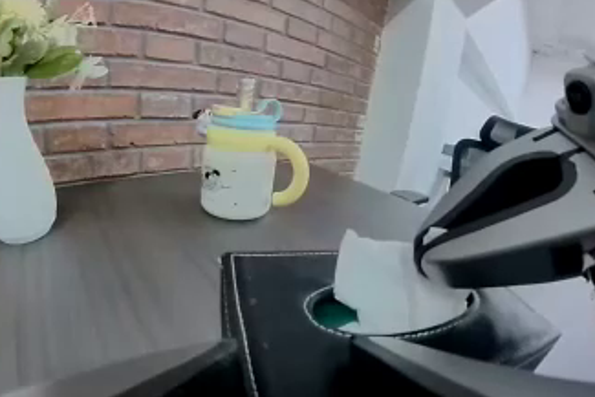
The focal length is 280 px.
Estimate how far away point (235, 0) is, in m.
0.539
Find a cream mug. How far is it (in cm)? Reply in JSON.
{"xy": [244, 147], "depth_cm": 39.1}
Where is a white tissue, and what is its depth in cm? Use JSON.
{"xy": [381, 286], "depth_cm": 14.9}
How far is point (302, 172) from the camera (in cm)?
41.5
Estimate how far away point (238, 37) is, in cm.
58.4
